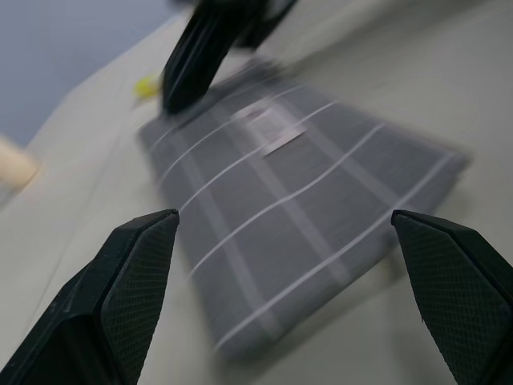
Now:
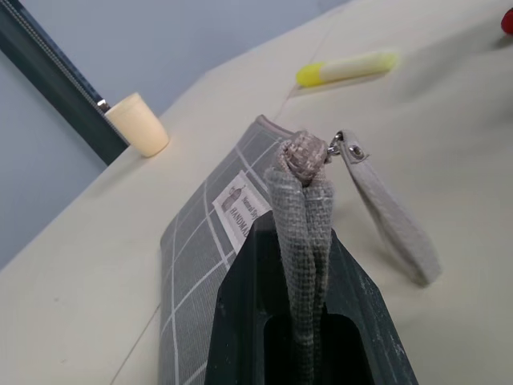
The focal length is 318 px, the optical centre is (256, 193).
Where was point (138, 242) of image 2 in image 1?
[33, 247]
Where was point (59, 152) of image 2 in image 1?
out of view
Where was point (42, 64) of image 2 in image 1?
out of view
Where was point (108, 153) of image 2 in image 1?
out of view
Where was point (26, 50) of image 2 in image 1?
out of view
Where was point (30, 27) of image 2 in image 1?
out of view
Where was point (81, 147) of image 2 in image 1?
out of view
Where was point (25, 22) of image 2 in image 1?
out of view
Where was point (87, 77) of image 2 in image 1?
out of view
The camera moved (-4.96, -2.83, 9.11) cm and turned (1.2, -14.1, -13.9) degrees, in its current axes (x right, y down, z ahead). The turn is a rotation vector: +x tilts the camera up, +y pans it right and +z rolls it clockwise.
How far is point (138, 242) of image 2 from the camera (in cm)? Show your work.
In image 1: (33, 247)
Lens distortion: small
Corrected for the turn = (33, 247) rotated by (-1.2, 14.1, 13.9) degrees = (127, 207)
Parallax in y = 207 − 242 = -35 px
Pixels from centre = 207 − 193 = 14 px
Depth = (focal length × move down − pixels from centre × move ahead) / parallax = (318 × (-2.83) − 14 × 9.11) / (-35) = (-899.94 − 127.54) / (-35) = -1027.48 / (-35) = 29.4 cm
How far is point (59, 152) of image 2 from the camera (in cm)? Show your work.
In image 1: out of view, so can't triangulate
Estimated depth ≈ 79.9 cm
